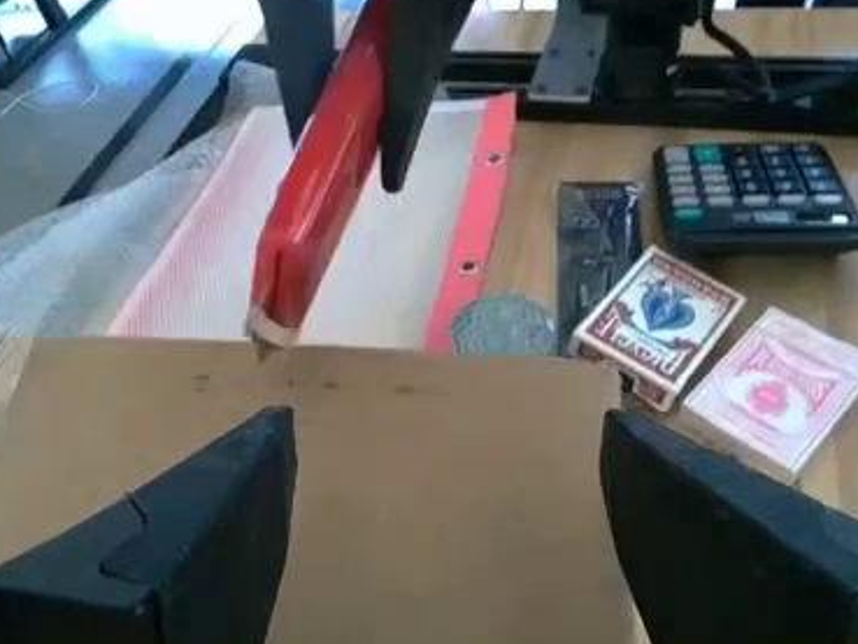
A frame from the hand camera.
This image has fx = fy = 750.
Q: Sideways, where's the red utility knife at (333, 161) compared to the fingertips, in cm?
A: left: 2.1 centimeters
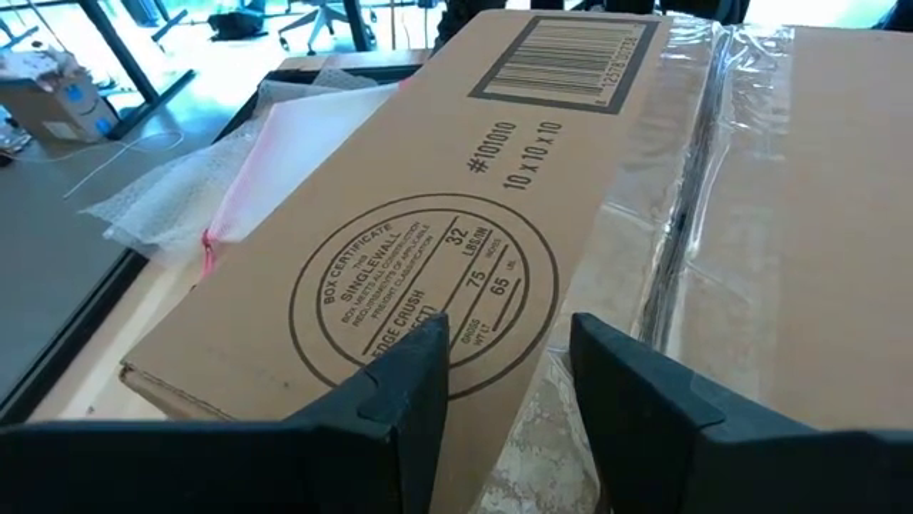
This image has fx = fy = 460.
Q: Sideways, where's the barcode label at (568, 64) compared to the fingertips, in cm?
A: right: 4.1 centimeters
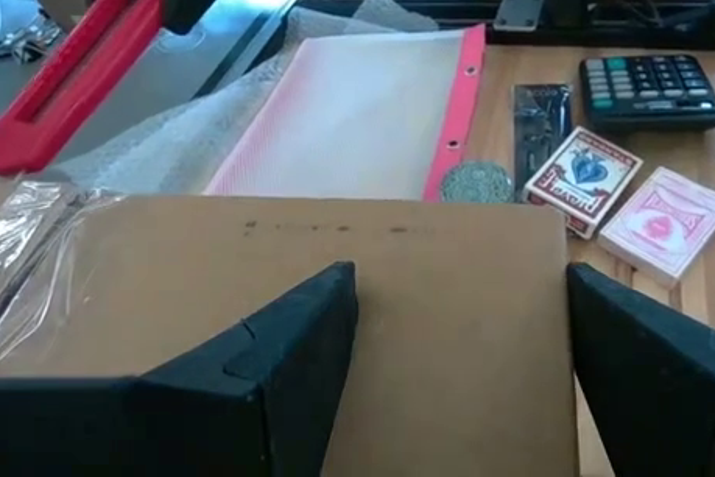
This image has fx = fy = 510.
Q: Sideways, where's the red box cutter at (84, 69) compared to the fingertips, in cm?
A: left: 11.6 centimeters
